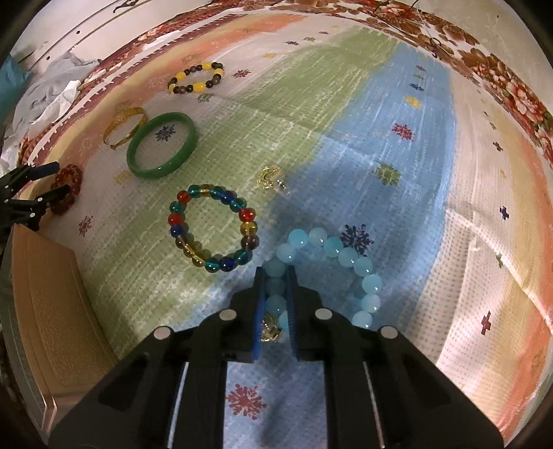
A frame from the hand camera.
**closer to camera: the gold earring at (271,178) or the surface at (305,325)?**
surface at (305,325)

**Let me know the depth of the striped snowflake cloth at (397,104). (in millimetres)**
172

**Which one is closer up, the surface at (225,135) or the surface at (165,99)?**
surface at (225,135)

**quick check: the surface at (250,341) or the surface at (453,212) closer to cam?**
surface at (250,341)

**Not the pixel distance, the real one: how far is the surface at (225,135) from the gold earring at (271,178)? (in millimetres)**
61

